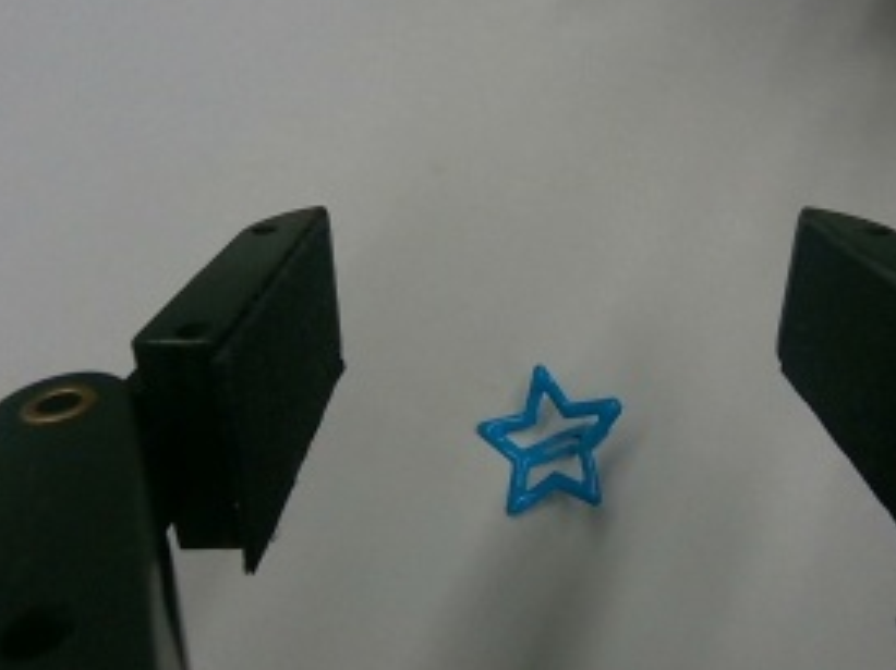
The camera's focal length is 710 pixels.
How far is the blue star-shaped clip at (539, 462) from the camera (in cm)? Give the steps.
True size ~ 2.6 cm
Endpoints: (529, 508), (556, 387)
Apparent size = sqrt((556 - 529)**2 + (508 - 387)**2) = 124 px
Depth = focal length * true size / apparent size = 710 * 2.6 / 124 = 14.9 cm
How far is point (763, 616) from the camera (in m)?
0.139
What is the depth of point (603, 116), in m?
0.207
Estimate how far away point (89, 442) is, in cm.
6.5
